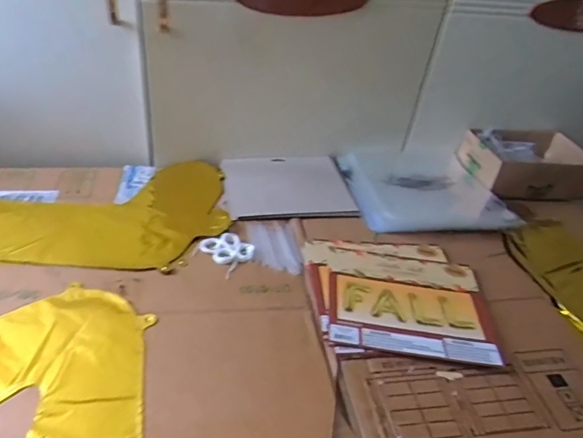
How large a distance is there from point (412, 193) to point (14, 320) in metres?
0.627

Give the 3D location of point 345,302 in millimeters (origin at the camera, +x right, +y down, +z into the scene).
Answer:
(66, 104, 577)

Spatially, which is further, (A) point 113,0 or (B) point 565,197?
(B) point 565,197

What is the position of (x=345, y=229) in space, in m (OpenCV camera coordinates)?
(0.080, 0.016, 0.698)

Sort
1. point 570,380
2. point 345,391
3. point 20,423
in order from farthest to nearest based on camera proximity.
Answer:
point 570,380, point 345,391, point 20,423

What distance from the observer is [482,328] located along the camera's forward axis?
1.908 ft

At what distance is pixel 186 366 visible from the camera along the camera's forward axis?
0.472 meters

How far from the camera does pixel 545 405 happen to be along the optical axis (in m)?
0.527

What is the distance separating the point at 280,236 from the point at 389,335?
0.680 feet

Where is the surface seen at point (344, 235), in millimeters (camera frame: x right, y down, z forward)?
(78, 25, 688)

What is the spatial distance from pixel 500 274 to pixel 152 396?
1.665 feet

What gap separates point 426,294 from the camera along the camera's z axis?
612 millimetres

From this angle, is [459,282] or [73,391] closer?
[73,391]

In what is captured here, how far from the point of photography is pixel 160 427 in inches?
16.64

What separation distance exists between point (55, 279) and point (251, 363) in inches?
10.63

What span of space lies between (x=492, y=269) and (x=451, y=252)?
60mm

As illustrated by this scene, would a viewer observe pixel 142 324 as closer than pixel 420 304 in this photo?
Yes

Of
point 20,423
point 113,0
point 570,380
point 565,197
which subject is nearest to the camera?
point 20,423

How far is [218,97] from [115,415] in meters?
0.601

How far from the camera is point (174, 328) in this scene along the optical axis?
1.664 feet

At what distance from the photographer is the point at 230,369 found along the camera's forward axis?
47.2cm

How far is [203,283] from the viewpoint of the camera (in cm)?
57.9

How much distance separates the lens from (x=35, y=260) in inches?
22.14
